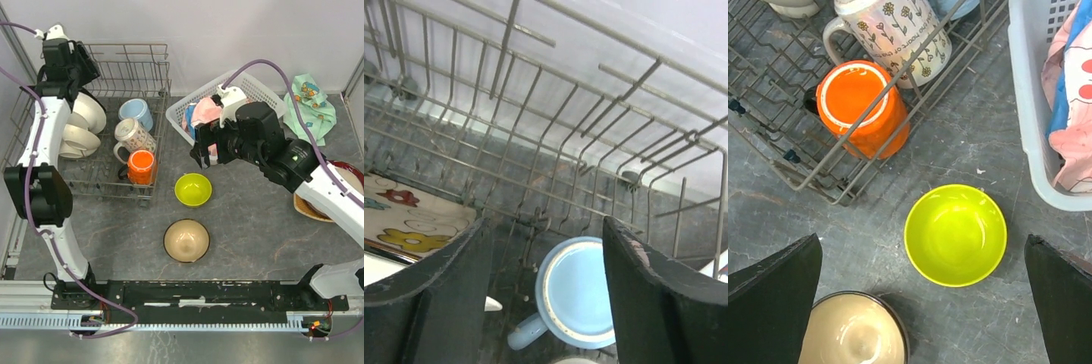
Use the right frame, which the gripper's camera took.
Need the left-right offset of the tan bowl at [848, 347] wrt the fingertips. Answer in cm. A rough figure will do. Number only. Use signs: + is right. -9
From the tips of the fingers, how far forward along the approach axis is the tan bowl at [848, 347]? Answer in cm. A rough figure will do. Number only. 6
